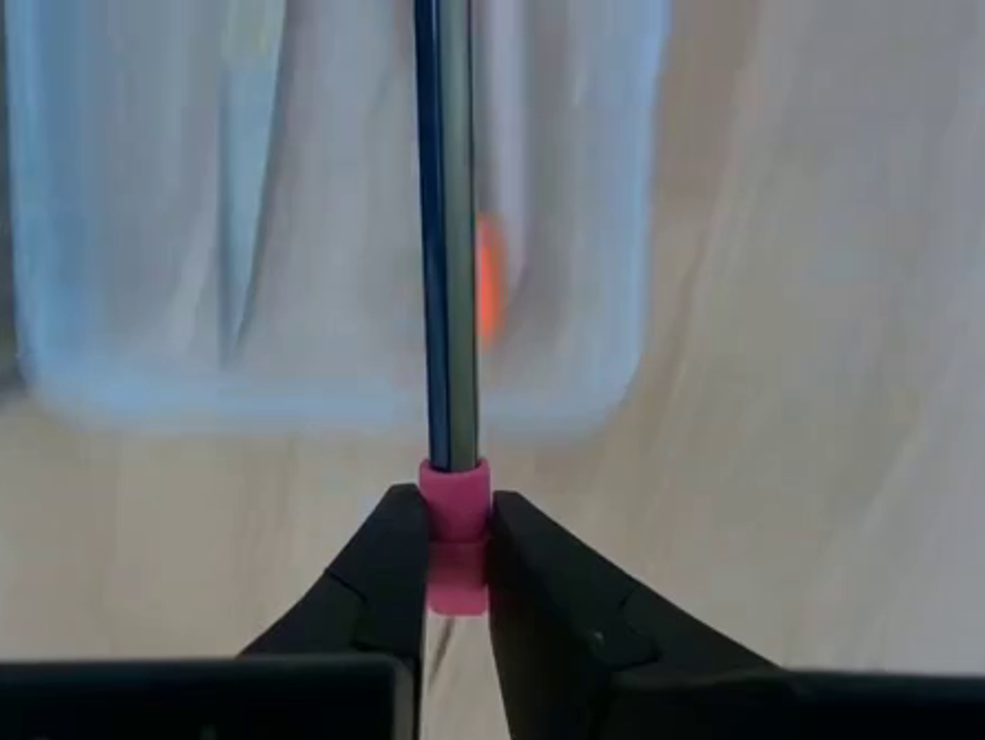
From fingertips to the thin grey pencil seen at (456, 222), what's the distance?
4.6 cm.
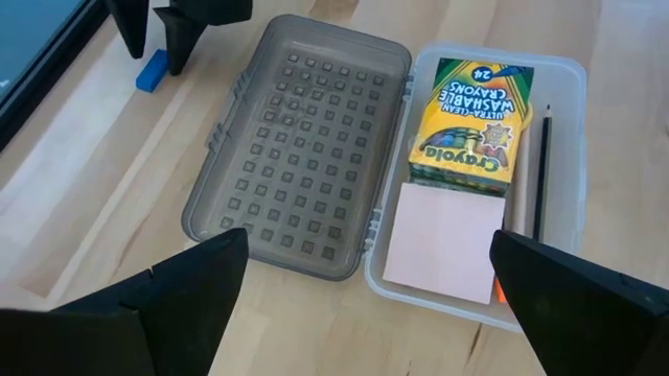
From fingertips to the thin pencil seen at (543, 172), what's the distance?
22.4 cm.
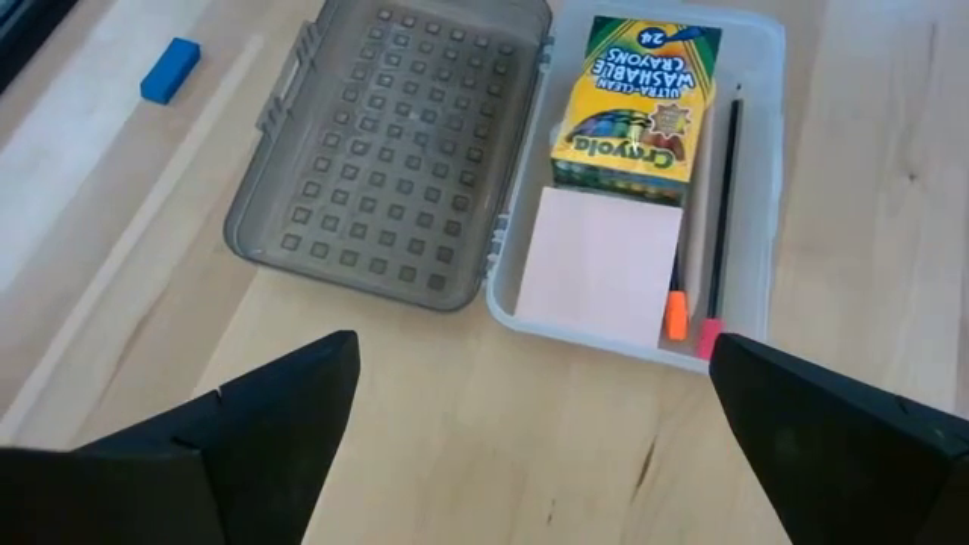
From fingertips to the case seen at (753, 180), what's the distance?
23.3 cm.
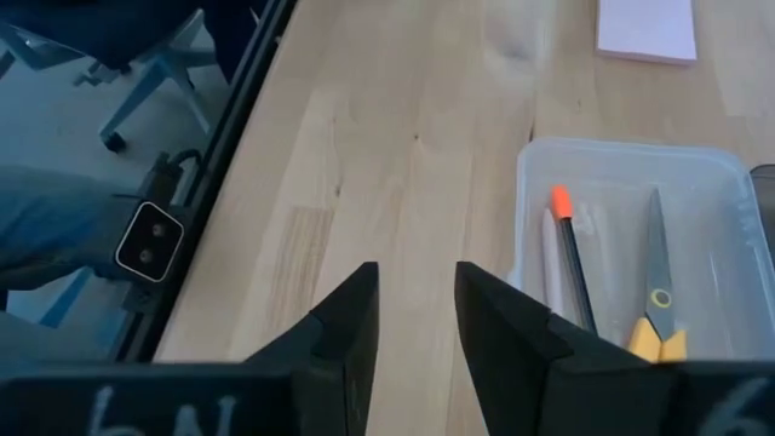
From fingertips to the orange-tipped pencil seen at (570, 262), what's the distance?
16.9 cm.
